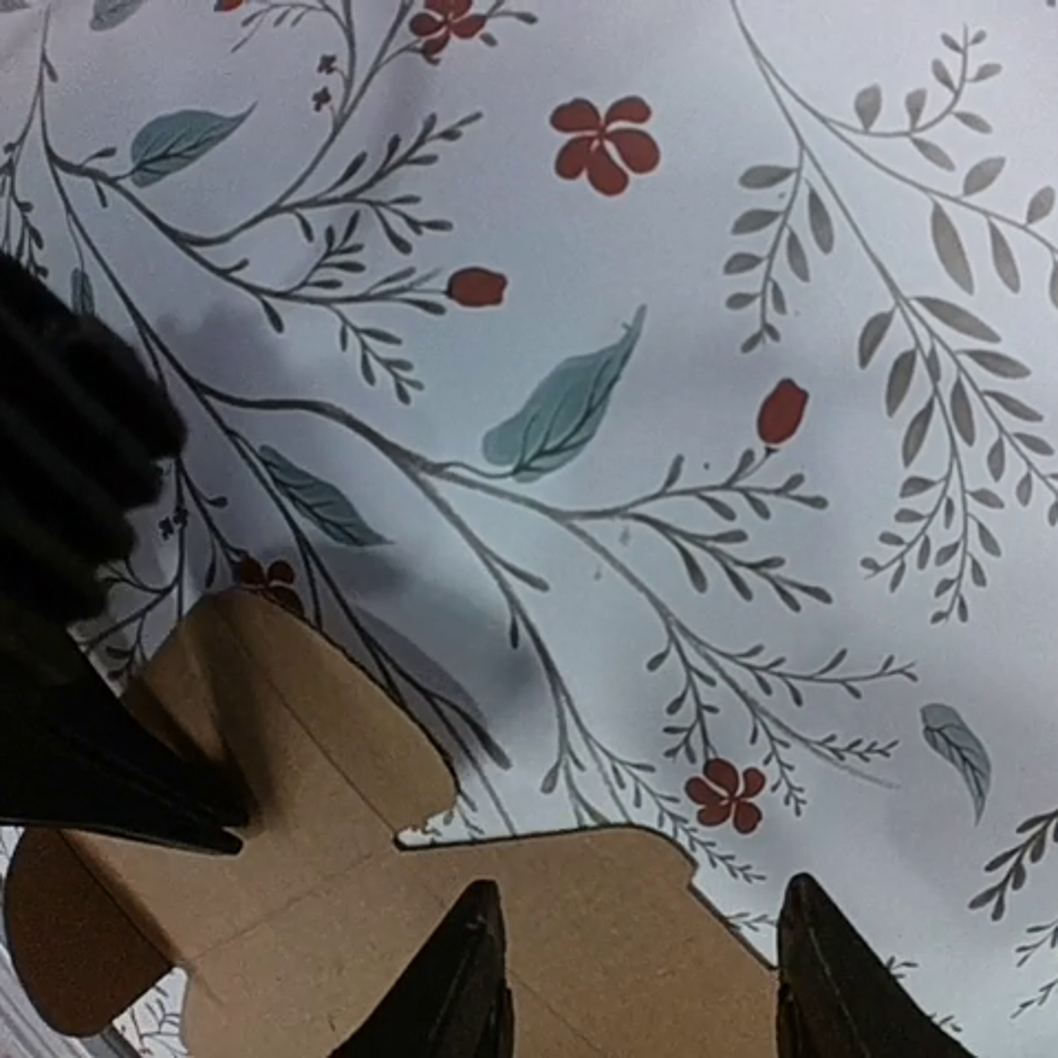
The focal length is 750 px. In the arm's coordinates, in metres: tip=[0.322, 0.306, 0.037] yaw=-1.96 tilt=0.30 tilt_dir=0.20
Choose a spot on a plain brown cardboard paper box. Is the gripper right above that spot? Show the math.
Plain brown cardboard paper box: pixel (292, 935)
Spot straight below the gripper: (667, 808)
Gap right in the image: about -0.086 m
Gap up in the image: about -0.047 m
Image right, in the arm's axes = (cos(yaw), sin(yaw)) = (cos(-1.96), sin(-1.96)) = (-0.379, -0.925)
Image up, in the arm's axes = (-sin(yaw), cos(yaw)) = (0.925, -0.379)
Move = gap right * image right + gap up * image up = -0.086 * (-0.379, -0.925) + (-0.047) * (0.925, -0.379) = (-0.011, 0.097) m
Target = tip + move = (0.322, 0.306) + (-0.011, 0.097) = (0.311, 0.403) m
Distance to move = sqrt((-0.011)^2 + 0.097^2) = 0.098 m
Lined up (within 0.02 m)? 0.098 >= 0.02, so no
